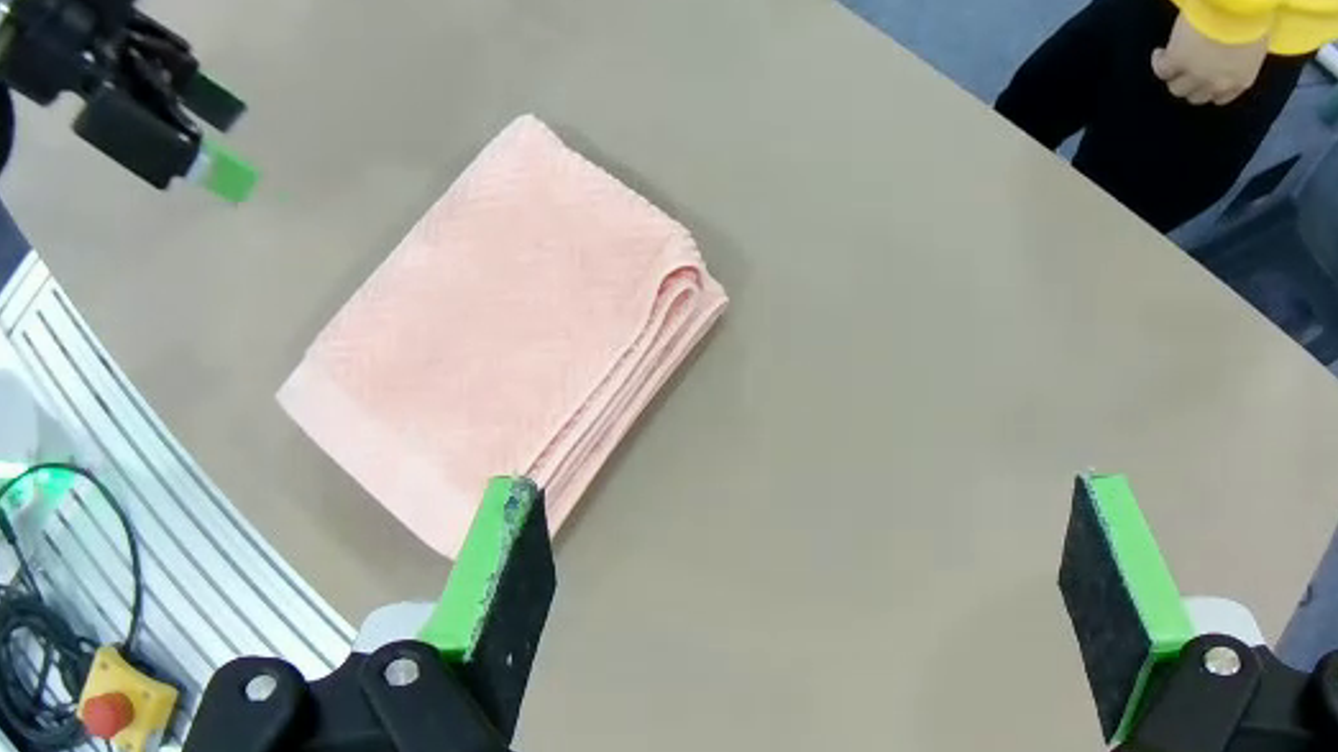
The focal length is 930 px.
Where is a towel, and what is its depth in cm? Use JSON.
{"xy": [510, 338], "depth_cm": 57.7}
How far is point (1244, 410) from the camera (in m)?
0.651
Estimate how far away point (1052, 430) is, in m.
0.638
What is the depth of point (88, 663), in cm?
63.4
